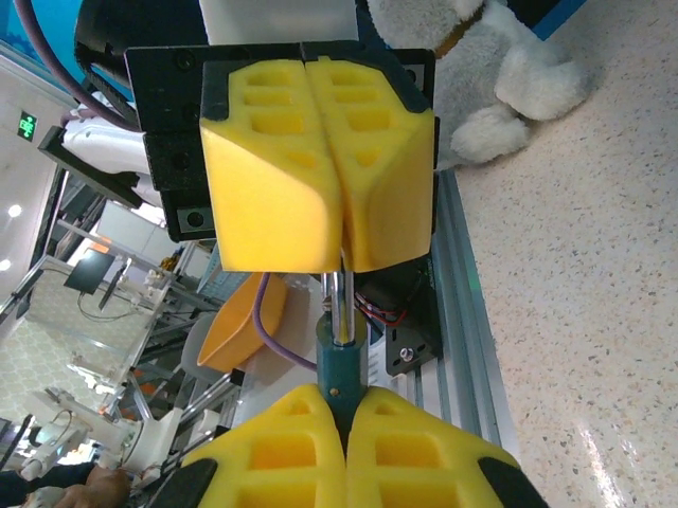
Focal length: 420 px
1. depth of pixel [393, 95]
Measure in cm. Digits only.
9.5
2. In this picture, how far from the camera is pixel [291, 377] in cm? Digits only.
63.1
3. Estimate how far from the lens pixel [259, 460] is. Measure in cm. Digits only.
6.9
